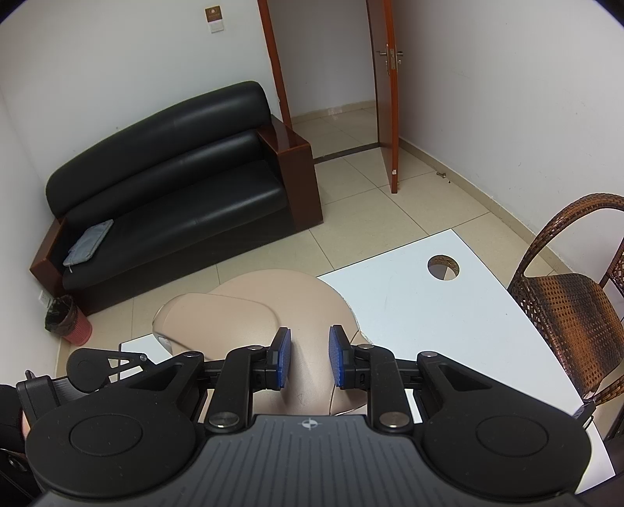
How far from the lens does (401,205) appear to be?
2006mm

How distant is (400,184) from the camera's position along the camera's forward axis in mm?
2184

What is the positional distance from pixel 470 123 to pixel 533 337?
1872 millimetres

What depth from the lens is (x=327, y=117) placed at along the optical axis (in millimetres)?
3043

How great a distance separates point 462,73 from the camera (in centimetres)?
145.1

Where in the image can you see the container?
[265, 308]

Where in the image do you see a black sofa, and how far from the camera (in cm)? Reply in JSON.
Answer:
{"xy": [176, 172], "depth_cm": 178.8}

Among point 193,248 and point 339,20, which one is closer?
point 193,248

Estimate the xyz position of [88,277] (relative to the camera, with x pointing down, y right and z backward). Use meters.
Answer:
(0.053, -1.424, -1.473)

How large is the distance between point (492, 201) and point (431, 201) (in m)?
0.477

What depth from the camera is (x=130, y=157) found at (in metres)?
1.668

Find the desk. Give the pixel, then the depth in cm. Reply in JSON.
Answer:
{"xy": [449, 320], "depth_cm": 43.4}

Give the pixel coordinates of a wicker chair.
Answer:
(569, 304)

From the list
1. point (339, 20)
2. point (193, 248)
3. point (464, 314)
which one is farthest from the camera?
point (339, 20)

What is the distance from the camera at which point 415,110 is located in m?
2.164

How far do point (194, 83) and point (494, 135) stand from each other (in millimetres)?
2161

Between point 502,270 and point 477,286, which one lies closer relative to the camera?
point 477,286

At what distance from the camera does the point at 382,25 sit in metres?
1.330

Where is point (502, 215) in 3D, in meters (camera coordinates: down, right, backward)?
(-0.379, 1.361, -1.694)

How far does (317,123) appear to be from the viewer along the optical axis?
9.996 feet

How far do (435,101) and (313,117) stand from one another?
1467mm
